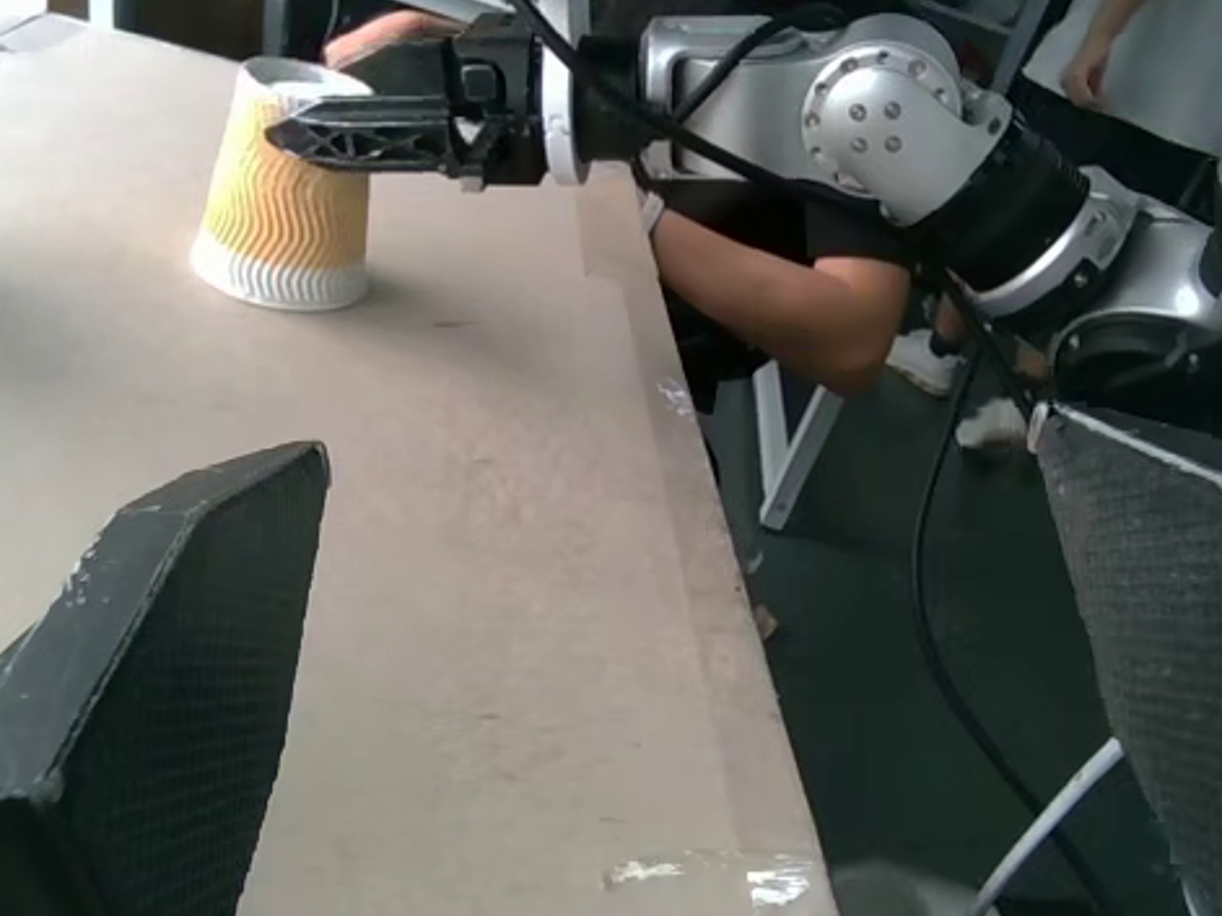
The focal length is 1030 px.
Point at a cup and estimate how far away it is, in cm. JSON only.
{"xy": [286, 224], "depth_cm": 38.7}
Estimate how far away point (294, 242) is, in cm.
39.0
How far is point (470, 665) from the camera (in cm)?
27.5
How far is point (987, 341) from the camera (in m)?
0.405
